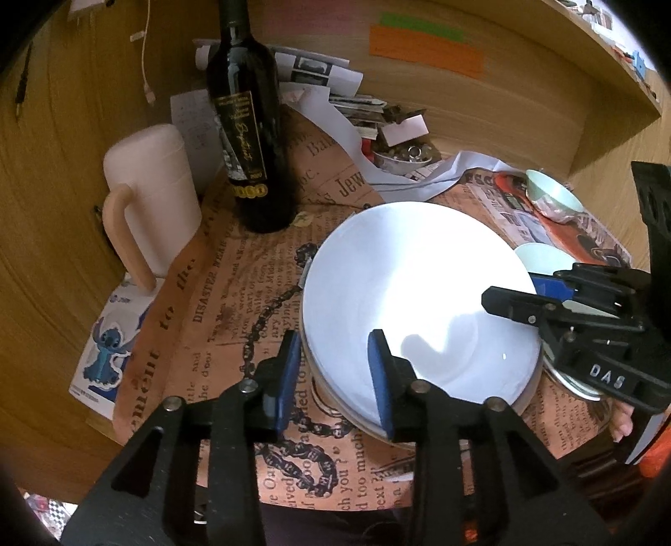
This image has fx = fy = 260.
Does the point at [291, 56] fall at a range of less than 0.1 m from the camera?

No

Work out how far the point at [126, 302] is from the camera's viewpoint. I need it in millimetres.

About 179 mm

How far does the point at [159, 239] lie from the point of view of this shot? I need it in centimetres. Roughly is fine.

About 19 cm

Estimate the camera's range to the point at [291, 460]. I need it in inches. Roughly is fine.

About 5 in

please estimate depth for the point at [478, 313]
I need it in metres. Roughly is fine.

About 0.16 m

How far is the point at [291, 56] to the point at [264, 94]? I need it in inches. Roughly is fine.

About 4 in

